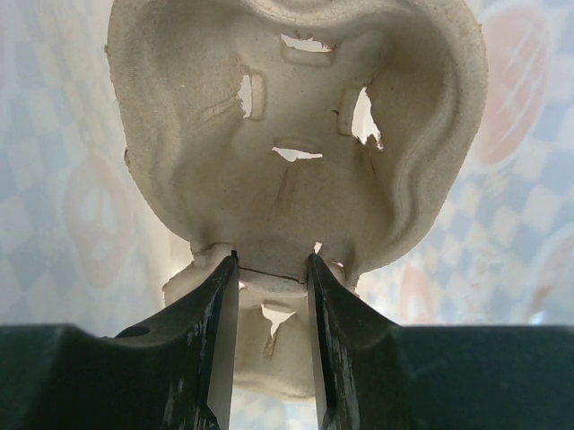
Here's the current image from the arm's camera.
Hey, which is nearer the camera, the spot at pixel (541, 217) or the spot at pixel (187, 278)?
Looks like the spot at pixel (187, 278).

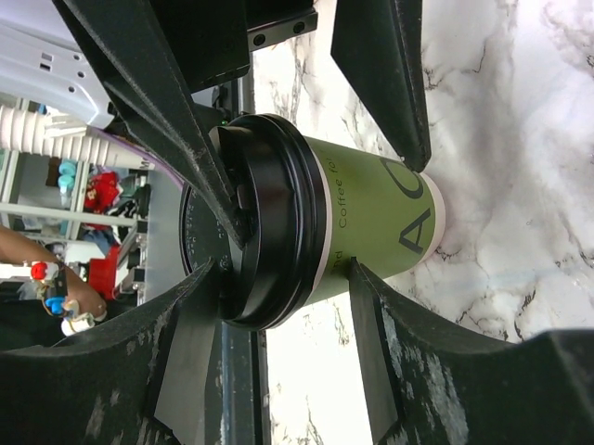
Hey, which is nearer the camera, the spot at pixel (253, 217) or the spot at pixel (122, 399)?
Looks like the spot at pixel (122, 399).

